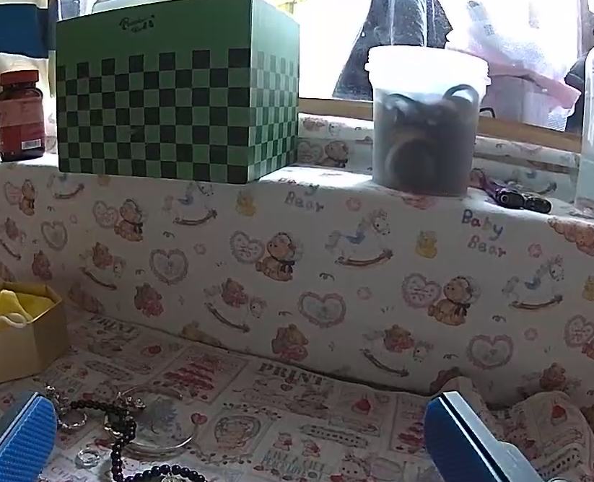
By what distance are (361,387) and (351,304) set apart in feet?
0.215

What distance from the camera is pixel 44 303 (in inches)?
13.02

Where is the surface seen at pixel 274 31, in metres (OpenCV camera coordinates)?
(-0.013, -0.159, 0.309)

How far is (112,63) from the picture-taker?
11.59 inches

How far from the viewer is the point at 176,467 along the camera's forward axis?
21.2cm

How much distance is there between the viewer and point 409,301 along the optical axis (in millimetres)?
313

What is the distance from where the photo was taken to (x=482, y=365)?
1.008 feet

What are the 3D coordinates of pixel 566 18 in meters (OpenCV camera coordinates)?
(0.737, -0.596, 0.918)

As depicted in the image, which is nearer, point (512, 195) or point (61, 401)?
point (61, 401)

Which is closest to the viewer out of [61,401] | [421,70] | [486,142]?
[61,401]

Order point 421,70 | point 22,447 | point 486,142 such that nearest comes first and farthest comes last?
point 22,447 → point 421,70 → point 486,142

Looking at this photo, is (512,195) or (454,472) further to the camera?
(512,195)

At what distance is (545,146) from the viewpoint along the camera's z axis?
0.387 metres

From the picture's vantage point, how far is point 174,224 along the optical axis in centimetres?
34.7

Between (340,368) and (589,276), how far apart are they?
20.7 cm

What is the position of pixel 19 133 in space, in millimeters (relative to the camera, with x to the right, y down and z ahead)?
(-295, -122, 401)

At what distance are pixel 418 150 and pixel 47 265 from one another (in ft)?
1.185

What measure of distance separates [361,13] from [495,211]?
63.8 cm

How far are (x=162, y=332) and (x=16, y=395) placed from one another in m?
0.151

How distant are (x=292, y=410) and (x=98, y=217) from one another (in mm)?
234

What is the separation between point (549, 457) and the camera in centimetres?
23.3

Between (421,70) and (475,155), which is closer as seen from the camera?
(421,70)

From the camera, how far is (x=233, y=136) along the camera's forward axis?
0.291 metres
